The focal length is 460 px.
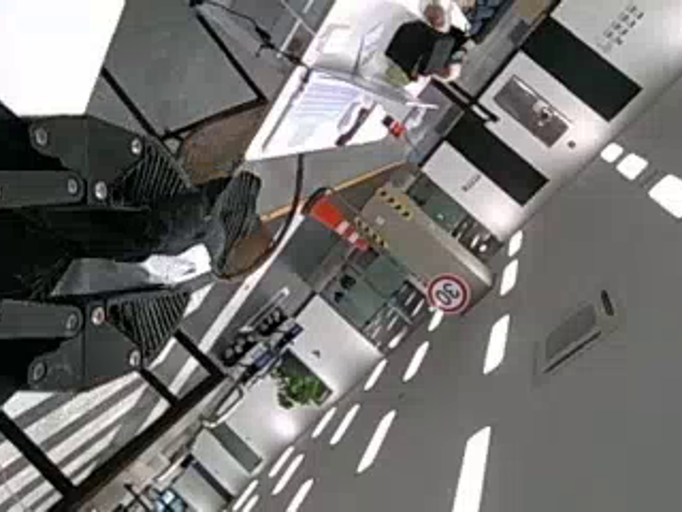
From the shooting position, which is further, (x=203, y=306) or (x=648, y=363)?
(x=203, y=306)

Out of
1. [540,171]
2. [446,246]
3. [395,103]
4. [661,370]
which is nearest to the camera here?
[395,103]

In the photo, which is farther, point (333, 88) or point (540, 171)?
point (540, 171)

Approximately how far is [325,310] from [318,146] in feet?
31.575

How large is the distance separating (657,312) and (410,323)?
23.793 feet

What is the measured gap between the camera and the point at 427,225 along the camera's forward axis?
8026mm

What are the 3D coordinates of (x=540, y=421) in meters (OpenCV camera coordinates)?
(1.465, 1.217, 3.387)

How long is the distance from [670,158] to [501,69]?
424.6cm

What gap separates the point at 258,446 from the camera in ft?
32.295

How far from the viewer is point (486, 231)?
9491 mm

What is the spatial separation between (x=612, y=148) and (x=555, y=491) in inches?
285.02

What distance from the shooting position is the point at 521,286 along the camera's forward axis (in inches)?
250.05

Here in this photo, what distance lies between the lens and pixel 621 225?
16.523 feet

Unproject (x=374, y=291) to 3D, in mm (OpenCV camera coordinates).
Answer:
(743, 792, 10410)

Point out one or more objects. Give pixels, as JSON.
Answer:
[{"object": "packet", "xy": [182, 265]}]

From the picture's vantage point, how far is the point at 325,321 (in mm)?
10898

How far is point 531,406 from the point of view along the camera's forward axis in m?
3.642

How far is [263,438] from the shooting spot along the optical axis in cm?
985.5
